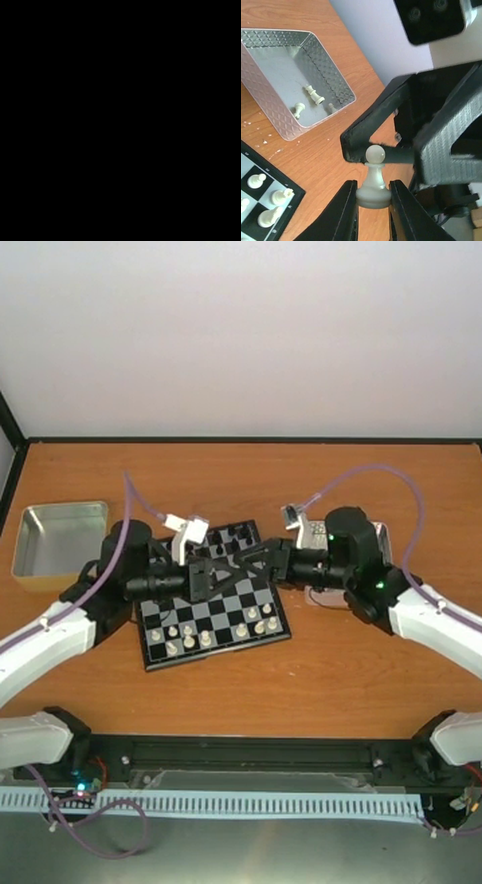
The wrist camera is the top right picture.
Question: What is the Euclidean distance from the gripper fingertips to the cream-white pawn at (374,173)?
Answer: Around 2.1 cm

